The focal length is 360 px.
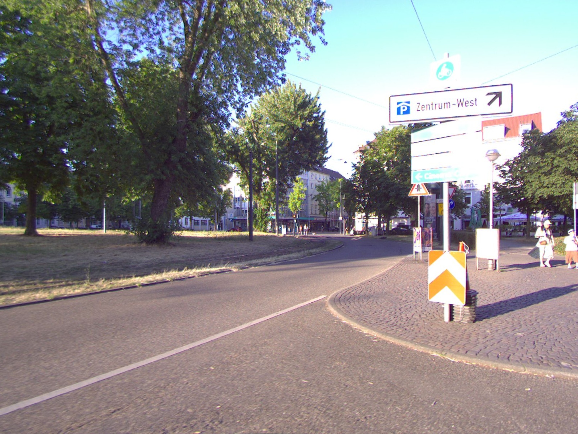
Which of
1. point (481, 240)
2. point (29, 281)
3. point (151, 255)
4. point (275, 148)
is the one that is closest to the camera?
point (29, 281)

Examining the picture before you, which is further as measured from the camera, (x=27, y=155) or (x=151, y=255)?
(x=27, y=155)

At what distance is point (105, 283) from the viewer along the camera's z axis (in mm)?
8550

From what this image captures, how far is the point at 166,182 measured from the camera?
16.9 metres

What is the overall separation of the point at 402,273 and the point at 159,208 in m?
13.4

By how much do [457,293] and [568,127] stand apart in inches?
919

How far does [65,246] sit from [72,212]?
68.6m

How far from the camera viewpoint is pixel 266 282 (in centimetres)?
876

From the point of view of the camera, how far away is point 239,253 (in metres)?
17.6

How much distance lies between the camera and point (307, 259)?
47.7 ft

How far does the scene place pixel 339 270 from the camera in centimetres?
1096

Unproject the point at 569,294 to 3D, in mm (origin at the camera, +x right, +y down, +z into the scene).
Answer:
(5697, 1529, 7504)

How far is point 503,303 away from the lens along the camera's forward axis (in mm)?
6634

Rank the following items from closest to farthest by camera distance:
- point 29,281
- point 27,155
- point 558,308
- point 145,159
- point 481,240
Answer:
1. point 558,308
2. point 29,281
3. point 481,240
4. point 145,159
5. point 27,155

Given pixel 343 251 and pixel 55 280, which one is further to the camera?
pixel 343 251

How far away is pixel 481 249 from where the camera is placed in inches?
448

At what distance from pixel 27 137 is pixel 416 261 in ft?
63.8

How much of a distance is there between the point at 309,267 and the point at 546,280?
6.26 metres

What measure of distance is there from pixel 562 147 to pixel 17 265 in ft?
106

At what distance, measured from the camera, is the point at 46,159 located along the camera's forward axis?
61.5 ft

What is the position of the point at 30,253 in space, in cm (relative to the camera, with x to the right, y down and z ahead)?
(-942, 127, 1254)

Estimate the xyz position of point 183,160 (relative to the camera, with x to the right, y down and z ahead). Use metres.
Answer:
(-6.23, -3.22, 20.72)

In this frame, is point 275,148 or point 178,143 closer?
point 178,143
